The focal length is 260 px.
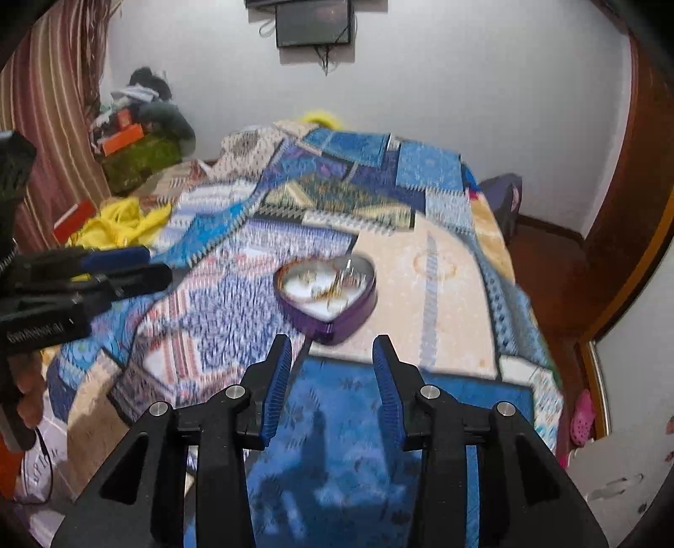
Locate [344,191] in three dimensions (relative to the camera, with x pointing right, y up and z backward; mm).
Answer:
(27, 146, -418)

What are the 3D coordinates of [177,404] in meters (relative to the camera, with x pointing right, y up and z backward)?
(-0.124, -0.103, -0.169)

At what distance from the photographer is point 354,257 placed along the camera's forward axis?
0.873 ft

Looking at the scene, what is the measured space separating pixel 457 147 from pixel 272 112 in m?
1.099

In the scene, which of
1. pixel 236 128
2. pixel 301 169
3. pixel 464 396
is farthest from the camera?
pixel 236 128

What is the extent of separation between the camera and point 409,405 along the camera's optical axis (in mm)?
71

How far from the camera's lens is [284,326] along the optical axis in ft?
0.791

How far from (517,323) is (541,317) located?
1127 millimetres

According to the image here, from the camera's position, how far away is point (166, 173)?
100.0 centimetres

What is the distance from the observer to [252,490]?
0.123m

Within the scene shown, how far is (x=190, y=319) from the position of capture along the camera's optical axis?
0.234m

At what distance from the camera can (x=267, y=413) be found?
0.225 ft

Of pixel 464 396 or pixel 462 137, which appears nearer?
pixel 464 396

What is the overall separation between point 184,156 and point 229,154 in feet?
4.297

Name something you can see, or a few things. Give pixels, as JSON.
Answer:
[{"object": "screen", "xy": [314, 21]}]

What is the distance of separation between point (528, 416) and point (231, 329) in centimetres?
28.2

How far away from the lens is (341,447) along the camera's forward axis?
0.150 metres

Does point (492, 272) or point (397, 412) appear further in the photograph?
point (492, 272)
